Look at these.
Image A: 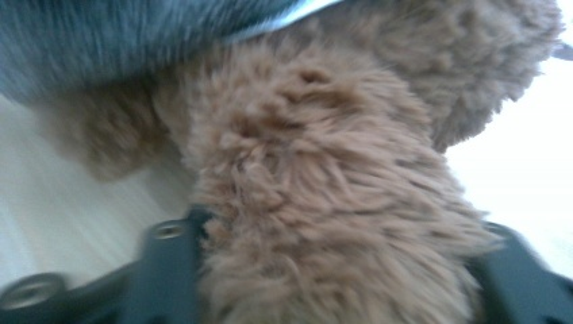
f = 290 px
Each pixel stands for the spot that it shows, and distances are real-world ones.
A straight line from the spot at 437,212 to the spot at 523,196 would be 152 millimetres long.
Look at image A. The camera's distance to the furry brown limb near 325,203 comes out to 62 millimetres.
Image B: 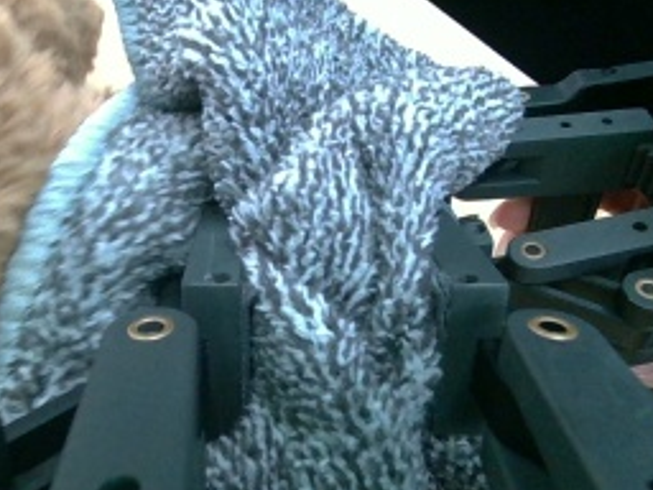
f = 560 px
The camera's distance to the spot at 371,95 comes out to 88 millimetres.
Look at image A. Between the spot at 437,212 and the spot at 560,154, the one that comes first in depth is the spot at 437,212.
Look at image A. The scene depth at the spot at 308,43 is 78 millimetres.
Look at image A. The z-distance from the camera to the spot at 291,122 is 71 millimetres.
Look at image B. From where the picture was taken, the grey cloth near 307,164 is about 83 millimetres away.
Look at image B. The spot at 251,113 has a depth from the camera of 90 millimetres.
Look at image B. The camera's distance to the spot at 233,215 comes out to 86 millimetres.
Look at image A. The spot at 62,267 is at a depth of 131 millimetres.
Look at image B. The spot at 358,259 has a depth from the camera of 80 millimetres.
